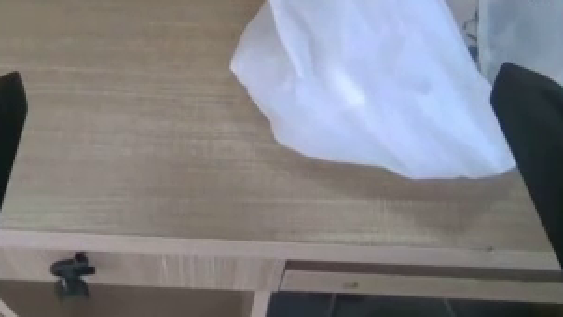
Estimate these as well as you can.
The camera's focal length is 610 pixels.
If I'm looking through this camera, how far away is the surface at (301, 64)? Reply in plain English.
From where the picture was taken, the surface at (301, 64) is about 0.379 m away.
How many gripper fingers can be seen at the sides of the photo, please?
Two gripper fingers.
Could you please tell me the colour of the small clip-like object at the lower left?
It is black.
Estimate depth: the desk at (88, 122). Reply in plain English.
The desk at (88, 122) lies at roughly 0.409 m from the camera.
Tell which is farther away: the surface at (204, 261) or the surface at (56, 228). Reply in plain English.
Of the surface at (204, 261) and the surface at (56, 228), the one sitting further away is the surface at (204, 261).
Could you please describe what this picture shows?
A thin white sheet or bag lies on a wood-grain tabletop, with open spaces below its front edge and dark gripper fingers at the left and right sides of the view.
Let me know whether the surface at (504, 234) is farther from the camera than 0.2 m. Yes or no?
Yes.
